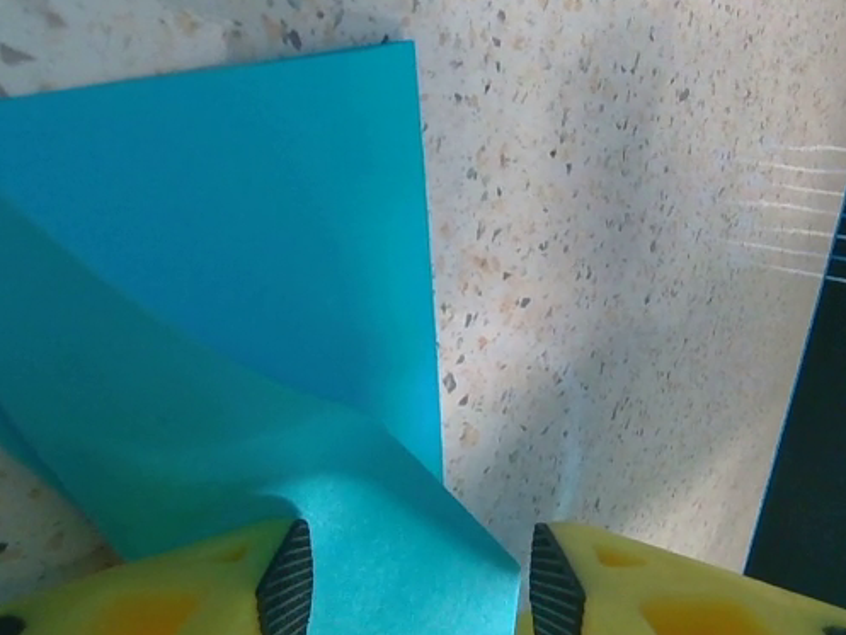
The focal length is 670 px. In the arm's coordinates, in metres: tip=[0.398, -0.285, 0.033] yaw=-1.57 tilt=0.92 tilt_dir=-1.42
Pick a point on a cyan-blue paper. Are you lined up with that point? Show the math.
Cyan-blue paper: at (108, 247)
Spot straight below the gripper: (361, 518)
Offset right in the image ≈ -0.028 m
Offset up in the image ≈ 0.047 m
Image right, in the arm's axes = (cos(yaw), sin(yaw)) = (cos(-1.57), sin(-1.57)) = (0.001, -1.000)
Image up, in the arm's axes = (-sin(yaw), cos(yaw)) = (1.000, 0.001)
Move = offset right · image right + offset up · image up = -0.028 · (0.001, -1.000) + 0.047 · (1.000, 0.001) = (0.047, 0.028) m
New position = tip + move = (0.398, -0.285) + (0.047, 0.028) = (0.445, -0.257) m
Length of the move = √(0.047² + 0.028²) = 0.055 m
Lined up (within 0.02 m)? 0.055 ≥ 0.02, so no
